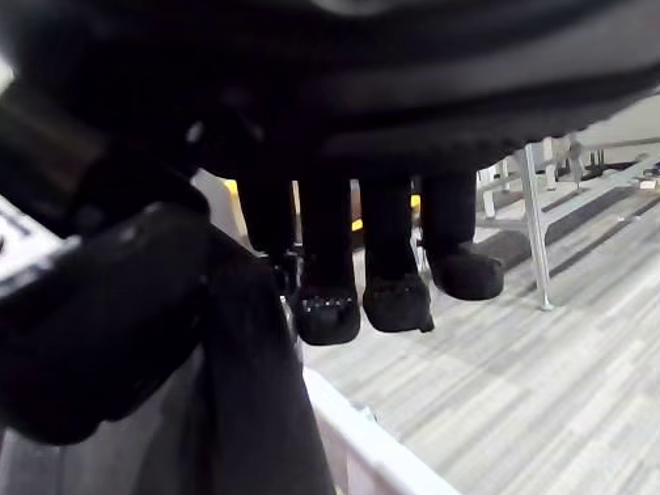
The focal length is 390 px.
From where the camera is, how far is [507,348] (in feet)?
3.805

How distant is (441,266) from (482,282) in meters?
0.011

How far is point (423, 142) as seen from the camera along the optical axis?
6.3 cm

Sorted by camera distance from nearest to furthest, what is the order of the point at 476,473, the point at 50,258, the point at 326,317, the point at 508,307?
the point at 50,258, the point at 326,317, the point at 476,473, the point at 508,307

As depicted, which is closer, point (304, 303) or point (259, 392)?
point (259, 392)

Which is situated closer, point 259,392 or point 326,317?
point 259,392

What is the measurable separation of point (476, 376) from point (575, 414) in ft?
0.839

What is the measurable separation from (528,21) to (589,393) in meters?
1.118

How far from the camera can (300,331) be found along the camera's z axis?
99mm

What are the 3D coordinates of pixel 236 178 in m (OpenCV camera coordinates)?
(-0.016, -0.012, 0.070)

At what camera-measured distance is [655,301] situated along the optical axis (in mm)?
1182

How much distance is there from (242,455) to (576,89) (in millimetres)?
71

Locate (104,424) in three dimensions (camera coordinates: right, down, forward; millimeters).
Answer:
(-34, 27, 58)

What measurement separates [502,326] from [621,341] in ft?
1.034

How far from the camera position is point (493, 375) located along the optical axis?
1.074 meters

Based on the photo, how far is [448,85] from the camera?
0.173 ft

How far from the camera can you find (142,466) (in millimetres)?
62

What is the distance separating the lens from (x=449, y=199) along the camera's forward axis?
0.349 ft

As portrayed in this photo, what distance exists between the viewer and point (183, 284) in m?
0.059

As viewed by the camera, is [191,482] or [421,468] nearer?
[191,482]

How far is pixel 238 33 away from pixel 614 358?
1256mm

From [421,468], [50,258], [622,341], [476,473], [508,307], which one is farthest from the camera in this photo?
[508,307]

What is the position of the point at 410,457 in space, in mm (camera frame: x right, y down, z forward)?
(46, 120, 221)
